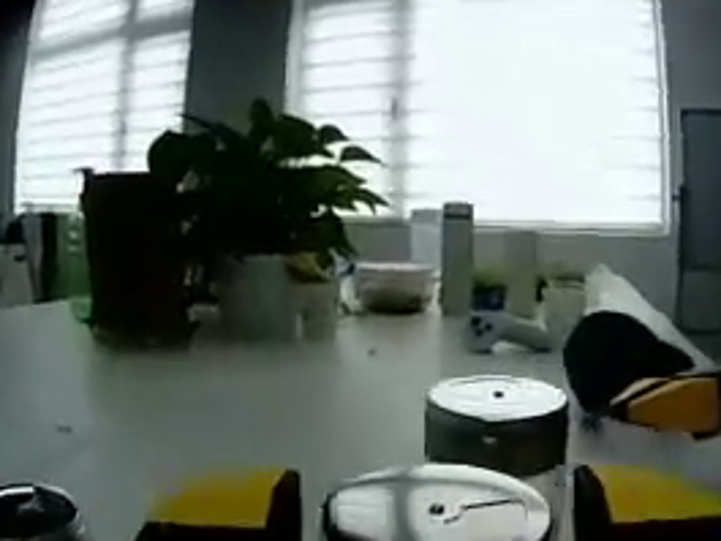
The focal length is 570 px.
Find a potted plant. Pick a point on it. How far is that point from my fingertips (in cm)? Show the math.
Where the fingertips would meet: at (428, 436), depth ~ 12.4 cm
Potted plant: at (265, 191), depth ~ 85.1 cm
Forward = object depth - fingertip depth = 85.1 - 12.4 = 72.7 cm
Right of the fingertips ~ -26.6 cm
Down from the fingertips ~ -8.9 cm
Straight-line distance = sqrt(forward**2 + right**2 + down**2) = sqrt(72.7**2 + (-26.6)**2 + (-8.9)**2) = 77.9 cm
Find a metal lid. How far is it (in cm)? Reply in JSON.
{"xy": [507, 422], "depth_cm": 18.7}
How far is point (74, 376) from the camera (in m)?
0.553
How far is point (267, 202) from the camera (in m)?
0.855
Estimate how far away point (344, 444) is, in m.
0.453
